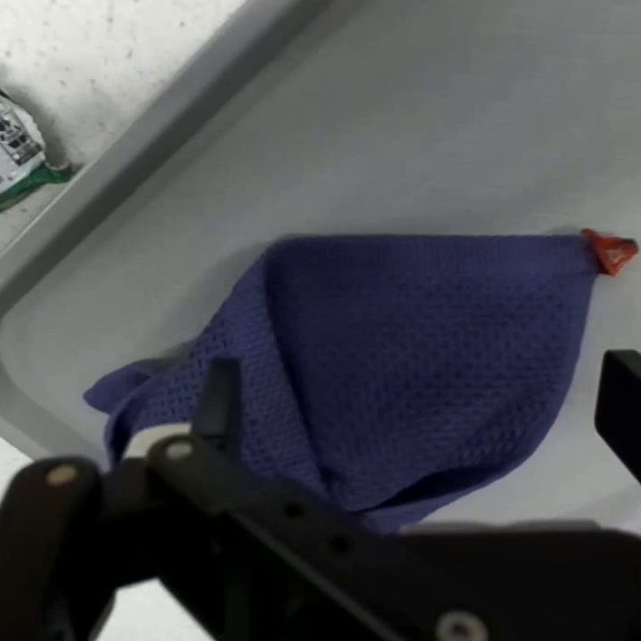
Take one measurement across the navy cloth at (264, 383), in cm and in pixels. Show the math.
True size ≈ 21.6 cm
Endpoints: (95, 384), (569, 382)
Size in pixels = √((569 − 95)² + (384 − 382)²) = 474 px
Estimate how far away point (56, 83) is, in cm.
25.2
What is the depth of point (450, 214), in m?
0.262
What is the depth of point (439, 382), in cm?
25.6
